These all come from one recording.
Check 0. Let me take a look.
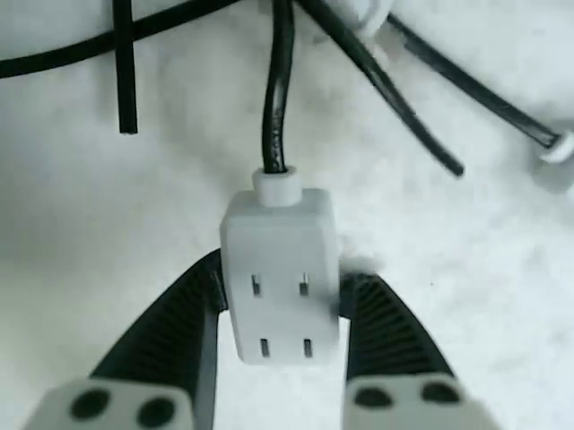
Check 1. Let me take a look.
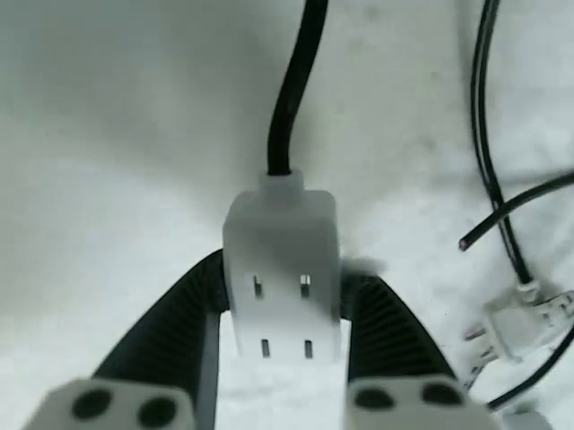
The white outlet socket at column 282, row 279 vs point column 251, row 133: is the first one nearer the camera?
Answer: yes
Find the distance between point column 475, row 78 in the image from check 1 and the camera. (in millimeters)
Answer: 147
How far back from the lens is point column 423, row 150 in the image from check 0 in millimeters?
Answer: 148
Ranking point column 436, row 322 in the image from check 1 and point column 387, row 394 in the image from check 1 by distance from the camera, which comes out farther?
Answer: point column 436, row 322 in the image from check 1
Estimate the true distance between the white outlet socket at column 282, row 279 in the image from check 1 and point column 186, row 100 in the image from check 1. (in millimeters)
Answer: 63
